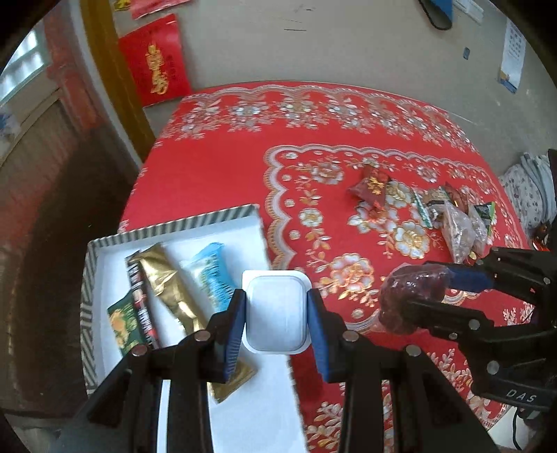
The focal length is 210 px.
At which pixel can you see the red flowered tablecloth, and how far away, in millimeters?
[216, 167], 295 millimeters

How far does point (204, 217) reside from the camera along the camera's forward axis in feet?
0.69

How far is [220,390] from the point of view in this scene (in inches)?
5.51

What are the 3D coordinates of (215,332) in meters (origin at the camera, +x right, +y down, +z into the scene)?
(-0.025, 0.038, 0.080)

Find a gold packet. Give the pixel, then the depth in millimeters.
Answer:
[164, 282], 186 millimeters

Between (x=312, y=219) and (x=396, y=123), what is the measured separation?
0.35m

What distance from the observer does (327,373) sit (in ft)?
0.22

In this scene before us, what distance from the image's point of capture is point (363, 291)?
0.21 meters

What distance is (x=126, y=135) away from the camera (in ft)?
1.47

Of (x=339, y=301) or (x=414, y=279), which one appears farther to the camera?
(x=339, y=301)

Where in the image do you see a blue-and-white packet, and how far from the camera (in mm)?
(212,275), 189 mm

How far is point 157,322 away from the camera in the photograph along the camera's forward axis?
19.0 centimetres

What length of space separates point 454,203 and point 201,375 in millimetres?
372

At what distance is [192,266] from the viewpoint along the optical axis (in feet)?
0.67

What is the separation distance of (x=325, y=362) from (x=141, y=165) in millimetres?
720

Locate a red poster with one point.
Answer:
[157,59]

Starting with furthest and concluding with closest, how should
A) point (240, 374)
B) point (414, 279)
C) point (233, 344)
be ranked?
point (240, 374)
point (414, 279)
point (233, 344)

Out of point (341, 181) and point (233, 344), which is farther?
point (341, 181)

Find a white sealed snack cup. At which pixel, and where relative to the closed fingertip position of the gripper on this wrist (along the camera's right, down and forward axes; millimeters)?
[276,308], offset (1, 2, -20)

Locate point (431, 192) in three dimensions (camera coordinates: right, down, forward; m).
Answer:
(0.232, -0.070, 0.249)

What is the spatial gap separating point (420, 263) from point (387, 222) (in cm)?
7.0

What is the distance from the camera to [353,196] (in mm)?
268
